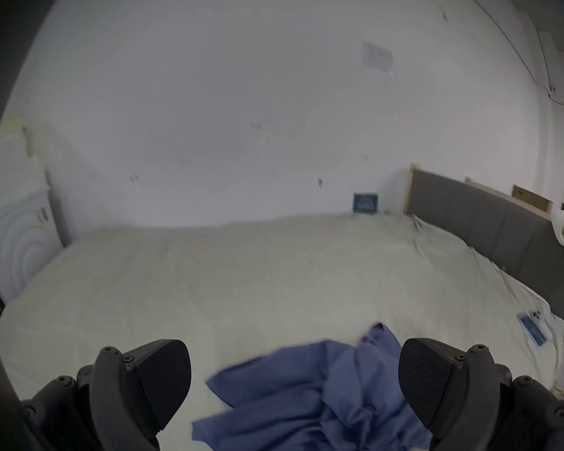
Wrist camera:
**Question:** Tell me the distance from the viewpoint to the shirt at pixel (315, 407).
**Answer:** about 23.8 cm

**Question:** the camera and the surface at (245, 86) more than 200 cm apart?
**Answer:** nope

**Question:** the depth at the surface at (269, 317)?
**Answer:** about 43.6 cm

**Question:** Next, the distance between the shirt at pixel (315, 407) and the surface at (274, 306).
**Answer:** about 25.9 cm

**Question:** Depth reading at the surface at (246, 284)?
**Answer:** about 54.7 cm

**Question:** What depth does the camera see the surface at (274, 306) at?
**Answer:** about 46.9 cm

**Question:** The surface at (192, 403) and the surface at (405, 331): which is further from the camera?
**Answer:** the surface at (405, 331)

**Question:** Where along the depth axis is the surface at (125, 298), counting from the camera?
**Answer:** about 44.4 cm

